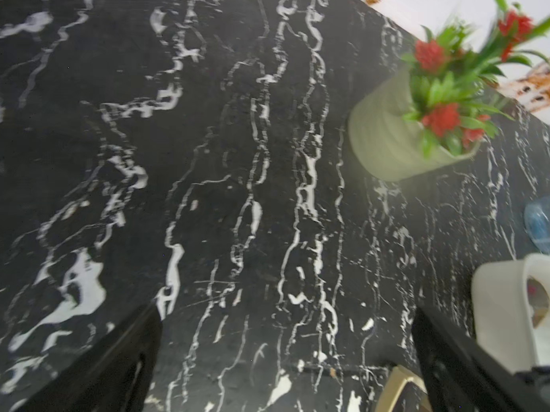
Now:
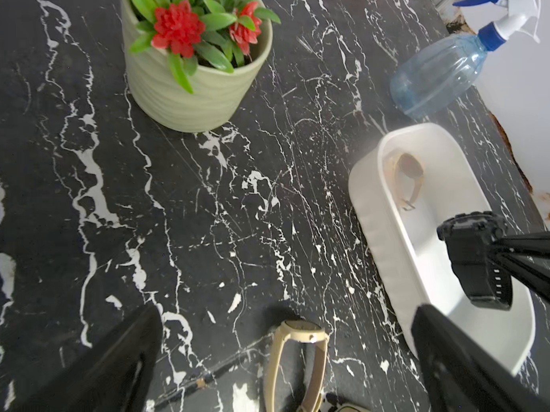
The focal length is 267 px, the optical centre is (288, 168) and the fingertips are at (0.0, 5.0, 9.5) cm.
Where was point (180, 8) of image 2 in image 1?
[451, 107]
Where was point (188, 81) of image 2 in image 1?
[429, 152]
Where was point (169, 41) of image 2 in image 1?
[430, 122]
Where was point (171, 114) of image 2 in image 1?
[375, 159]
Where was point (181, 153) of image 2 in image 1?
[363, 188]
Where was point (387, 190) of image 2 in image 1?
[527, 304]
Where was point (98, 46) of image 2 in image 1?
[335, 92]
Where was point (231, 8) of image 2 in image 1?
[477, 117]
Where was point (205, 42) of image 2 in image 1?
[454, 132]
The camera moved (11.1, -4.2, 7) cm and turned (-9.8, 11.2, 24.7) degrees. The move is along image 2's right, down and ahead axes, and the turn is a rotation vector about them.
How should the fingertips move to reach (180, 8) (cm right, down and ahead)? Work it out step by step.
In image 1: (451, 107)
Lens distortion: small
Without the rotation = (451, 107) rotated by (9.8, -11.2, -24.7) degrees = (349, 13)
Parallax in x = 349 - 180 = 169 px
Pixels from centre = 349 - 288 = 61 px
Depth = (focal length * move right - pixels from centre * move ahead) / parallax = (267 * 11.1 - 61 * 7) / 169 = (2963.7 - 427) / 169 = 2536.7 / 169 = 15.0 cm
Right of the camera ~ -6.1 cm
Down from the camera ~ -8.4 cm
From the fingertips = (right, down, depth) - fingertips = (-6.1, -8.4, 15.0) - (0.0, 5.0, 9.5) = (-6.1, -13.4, 5.5) cm
Between the fingers? no
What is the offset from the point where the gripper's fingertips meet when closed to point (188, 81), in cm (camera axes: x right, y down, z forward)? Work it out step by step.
In image 1: (429, 152)
Lens distortion: small
Without the rotation = (429, 152) rotated by (9.8, -11.2, -24.7) degrees = (346, 64)
Parallax in x = 346 - 188 = 158 px
Pixels from centre = 346 - 288 = 58 px
Depth = (focal length * move right - pixels from centre * move ahead) / parallax = (267 * 11.1 - 58 * 7) / 158 = (2963.7 - 406) / 158 = 2557.7 / 158 = 16.2 cm
Right of the camera ~ -6.0 cm
Down from the camera ~ -4.9 cm
From the fingertips = (right, down, depth) - fingertips = (-6.0, -4.9, 16.2) - (0.0, 5.0, 9.5) = (-6.0, -9.9, 6.7) cm
Between the fingers? no
